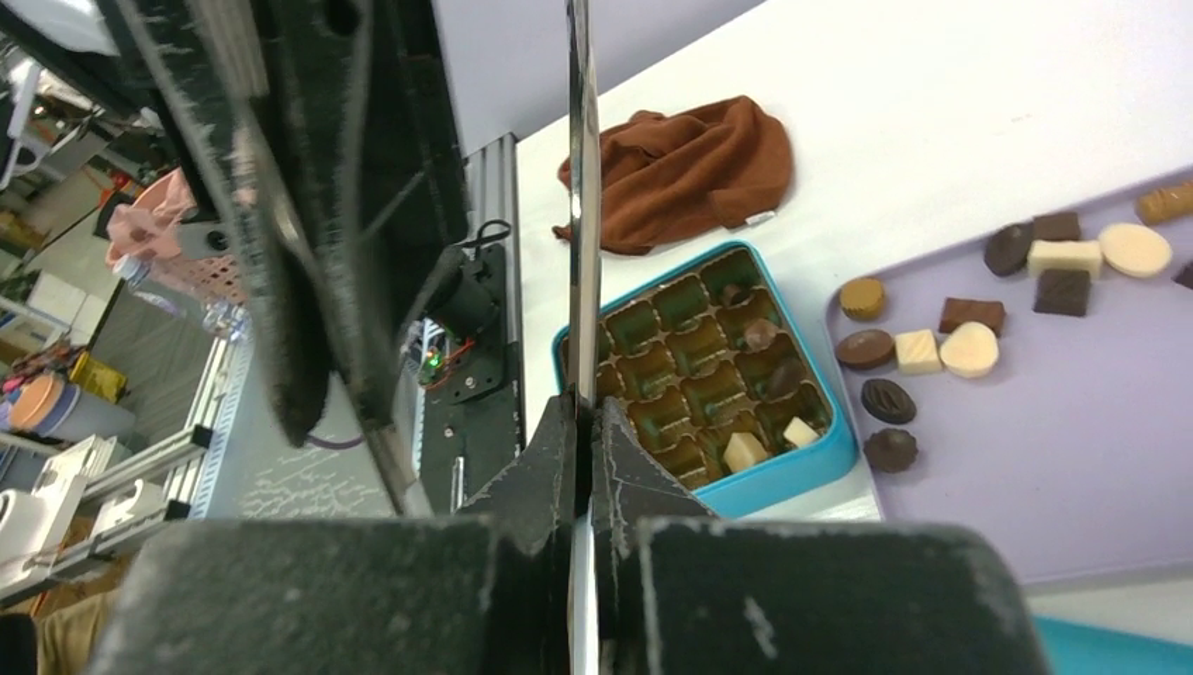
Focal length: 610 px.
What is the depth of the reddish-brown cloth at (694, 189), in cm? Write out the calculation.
Real span ~ 11.6 cm
Opposite edges: (684, 113), (701, 233)
Span in the image = sqrt((701 - 684)**2 + (233 - 113)**2) = 121 px
Depth = focal length * real span / span in the image = 610 * 11.6 / 121 = 58.5 cm
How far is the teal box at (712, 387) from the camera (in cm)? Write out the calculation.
Real span ~ 19.0 cm
Opposite edges: (655, 280), (774, 502)
Span in the image = sqrt((774 - 655)**2 + (502 - 280)**2) = 252 px
Depth = focal length * real span / span in the image = 610 * 19.0 / 252 = 46.0 cm
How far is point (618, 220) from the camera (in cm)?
58.6
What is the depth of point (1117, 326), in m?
0.35
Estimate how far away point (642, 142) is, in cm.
57.0
